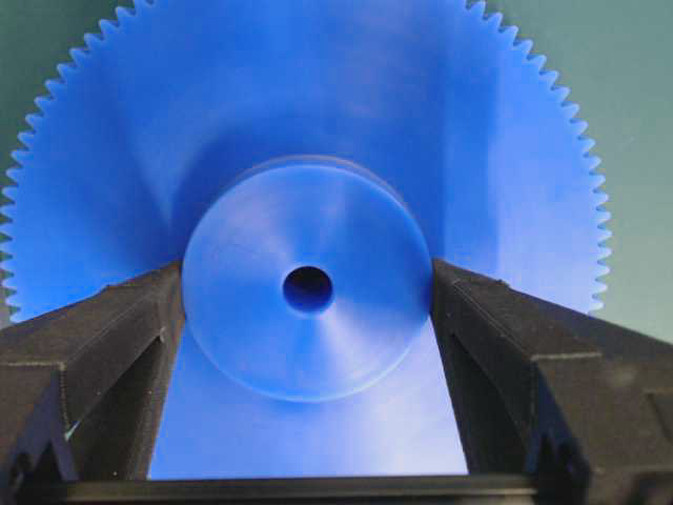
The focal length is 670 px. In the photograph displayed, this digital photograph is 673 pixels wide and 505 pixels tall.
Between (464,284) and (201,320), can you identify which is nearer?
(464,284)

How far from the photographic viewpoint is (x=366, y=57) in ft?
0.506

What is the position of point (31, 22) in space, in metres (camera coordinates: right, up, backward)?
(-0.070, 0.054, -0.159)

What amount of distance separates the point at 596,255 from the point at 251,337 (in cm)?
9.1

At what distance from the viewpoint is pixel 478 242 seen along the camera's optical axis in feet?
0.559

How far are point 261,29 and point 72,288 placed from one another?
7.9 cm

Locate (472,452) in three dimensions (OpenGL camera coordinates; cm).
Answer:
(2.9, -4.0, -13.1)

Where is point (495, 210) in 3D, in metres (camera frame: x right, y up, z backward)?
(0.043, 0.009, -0.168)

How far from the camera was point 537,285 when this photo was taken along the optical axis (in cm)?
17.5

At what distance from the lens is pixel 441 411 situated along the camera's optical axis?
0.190 metres

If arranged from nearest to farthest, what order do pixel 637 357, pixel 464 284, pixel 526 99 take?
pixel 637 357 → pixel 464 284 → pixel 526 99

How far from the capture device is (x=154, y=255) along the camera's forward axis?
16.7cm

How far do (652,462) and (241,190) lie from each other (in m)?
0.100

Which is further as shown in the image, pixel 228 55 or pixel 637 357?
pixel 228 55

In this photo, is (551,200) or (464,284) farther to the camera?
(551,200)

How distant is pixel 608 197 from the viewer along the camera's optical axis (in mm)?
180

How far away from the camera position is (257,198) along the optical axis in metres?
0.151

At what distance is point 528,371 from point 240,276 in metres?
0.077

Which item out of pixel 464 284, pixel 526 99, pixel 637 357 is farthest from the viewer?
pixel 526 99

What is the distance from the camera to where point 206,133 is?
0.158m

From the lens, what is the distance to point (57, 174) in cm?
16.0

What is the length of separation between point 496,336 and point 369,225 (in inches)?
1.96

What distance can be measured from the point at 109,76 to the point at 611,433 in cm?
12.6
